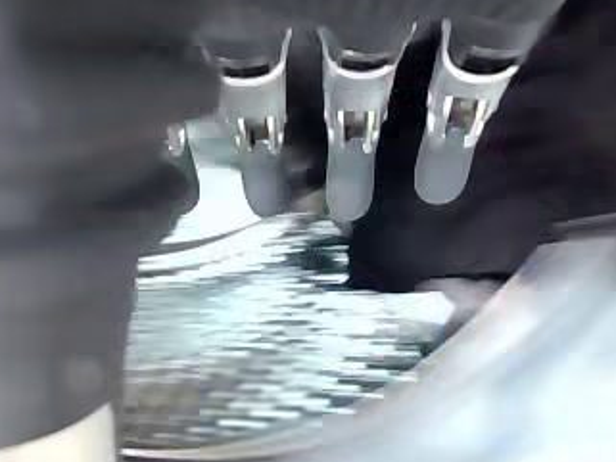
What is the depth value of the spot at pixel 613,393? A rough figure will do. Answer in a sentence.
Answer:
The camera sees the spot at pixel 613,393 at a depth of 24cm.
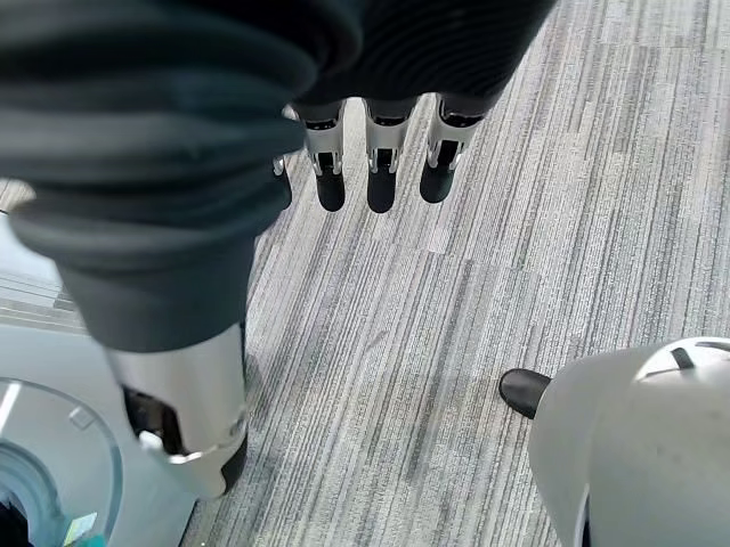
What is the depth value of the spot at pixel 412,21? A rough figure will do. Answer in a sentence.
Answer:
The camera sees the spot at pixel 412,21 at a depth of 7cm.
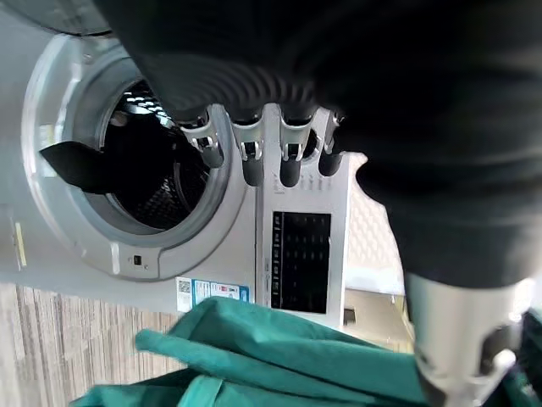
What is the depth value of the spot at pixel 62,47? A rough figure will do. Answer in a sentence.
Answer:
The camera sees the spot at pixel 62,47 at a depth of 43cm.
